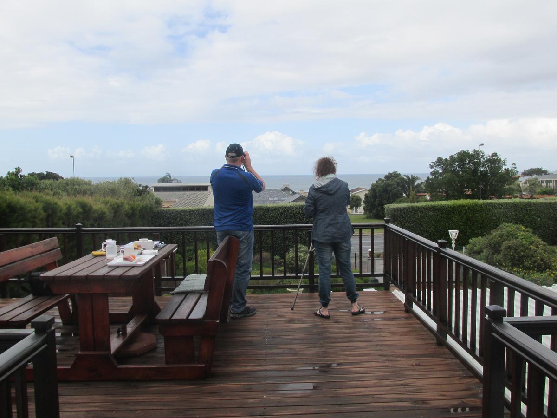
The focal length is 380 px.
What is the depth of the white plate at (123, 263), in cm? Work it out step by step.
Edges: (107, 262), (151, 259)
Real size: about 33.8 cm
Size in pixels = sqrt((151 - 107)^2 + (262 - 259)^2) = 44 px
Distance from the camera = focal length * real size / size in pixels = 380 * 33.8 / 44 = 291.9 cm
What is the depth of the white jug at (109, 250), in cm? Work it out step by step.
Edges: (109, 239), (109, 259)
Real size: about 17.7 cm
Size in pixels = 259 - 239 = 20 px
Distance from the camera = focal length * real size / size in pixels = 380 * 17.7 / 20 = 336.3 cm
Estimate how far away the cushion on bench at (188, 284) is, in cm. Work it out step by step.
Edges: (170, 292), (204, 289)
Real size: about 30.5 cm
Size in pixels = sqrt((204 - 170)^2 + (292 - 289)^2) = 34 px
Distance from the camera = focal length * real size / size in pixels = 380 * 30.5 / 34 = 340.9 cm
